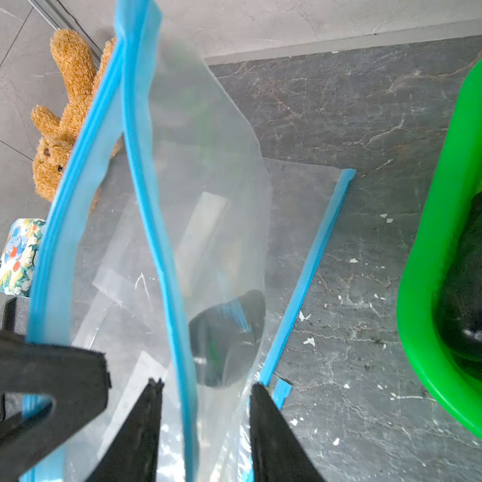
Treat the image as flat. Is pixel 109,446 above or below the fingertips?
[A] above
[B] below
[B] below

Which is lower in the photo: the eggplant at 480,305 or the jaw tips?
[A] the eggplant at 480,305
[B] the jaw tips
[B] the jaw tips

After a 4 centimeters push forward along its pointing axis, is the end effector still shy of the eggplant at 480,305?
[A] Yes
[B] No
[A] Yes

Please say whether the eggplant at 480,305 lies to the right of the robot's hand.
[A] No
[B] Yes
[B] Yes

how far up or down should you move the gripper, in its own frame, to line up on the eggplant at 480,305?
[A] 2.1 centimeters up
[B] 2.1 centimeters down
[B] 2.1 centimeters down

